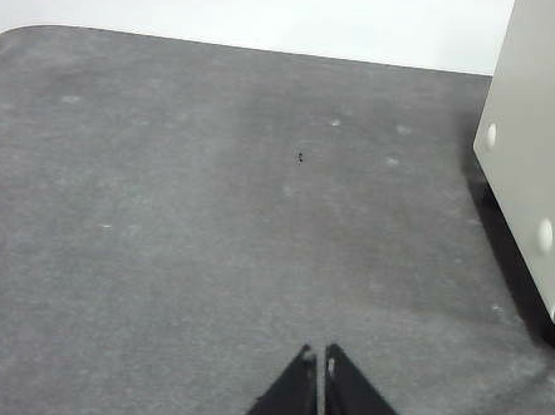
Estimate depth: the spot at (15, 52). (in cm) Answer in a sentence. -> The spot at (15, 52) appears at a camera distance of 63.6 cm.
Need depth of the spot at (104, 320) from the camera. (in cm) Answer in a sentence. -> The range from the camera to the spot at (104, 320) is 29.3 cm.
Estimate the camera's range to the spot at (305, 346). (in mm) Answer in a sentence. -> The z-distance from the camera to the spot at (305, 346) is 280 mm.
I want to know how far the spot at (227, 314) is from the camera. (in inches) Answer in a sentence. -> Along the camera's viewing axis, the spot at (227, 314) is 11.9 in out.
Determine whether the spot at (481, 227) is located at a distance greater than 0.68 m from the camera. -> no
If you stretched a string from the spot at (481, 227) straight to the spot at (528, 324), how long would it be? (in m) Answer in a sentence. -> The 3D distance between the spot at (481, 227) and the spot at (528, 324) comes to 0.099 m.
